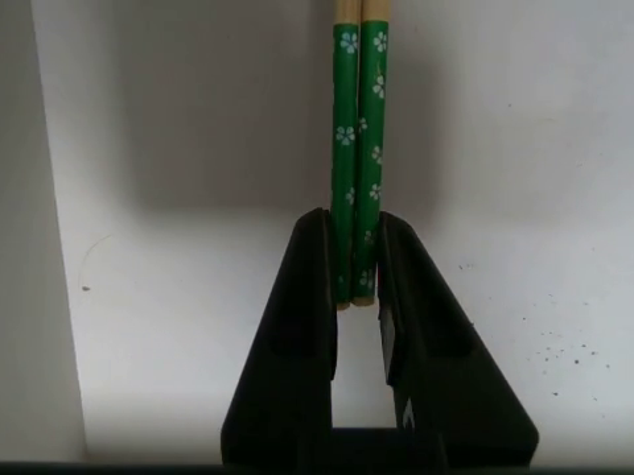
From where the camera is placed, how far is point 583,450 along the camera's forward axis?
0.637ft

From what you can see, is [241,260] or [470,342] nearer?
[470,342]

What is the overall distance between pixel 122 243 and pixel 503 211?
140 millimetres

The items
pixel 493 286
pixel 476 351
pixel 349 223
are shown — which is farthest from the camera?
pixel 493 286

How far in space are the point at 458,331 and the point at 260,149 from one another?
90 millimetres

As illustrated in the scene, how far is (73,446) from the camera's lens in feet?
0.57

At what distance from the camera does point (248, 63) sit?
0.14 meters

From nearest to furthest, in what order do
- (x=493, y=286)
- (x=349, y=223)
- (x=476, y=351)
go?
(x=476, y=351) → (x=349, y=223) → (x=493, y=286)

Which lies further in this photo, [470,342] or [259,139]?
[259,139]

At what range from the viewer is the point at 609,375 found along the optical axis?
0.18 metres

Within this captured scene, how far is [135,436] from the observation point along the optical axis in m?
0.18

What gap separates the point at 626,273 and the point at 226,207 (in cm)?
15.7

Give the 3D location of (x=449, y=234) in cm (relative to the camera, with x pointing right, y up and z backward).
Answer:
(5.0, 0.1, -16.3)

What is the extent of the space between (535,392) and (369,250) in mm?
115

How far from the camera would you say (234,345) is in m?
0.17

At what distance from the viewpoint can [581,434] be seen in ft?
0.63

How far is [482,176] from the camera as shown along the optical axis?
0.16 m

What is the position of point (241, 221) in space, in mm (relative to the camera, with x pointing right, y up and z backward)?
(-27, 6, -156)

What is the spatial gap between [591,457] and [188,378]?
18.6 cm

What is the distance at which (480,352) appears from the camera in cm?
8.5

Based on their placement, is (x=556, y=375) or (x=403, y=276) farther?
(x=556, y=375)

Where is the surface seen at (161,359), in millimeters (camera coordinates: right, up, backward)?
(-61, -48, -169)

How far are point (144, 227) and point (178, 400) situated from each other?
0.07 meters
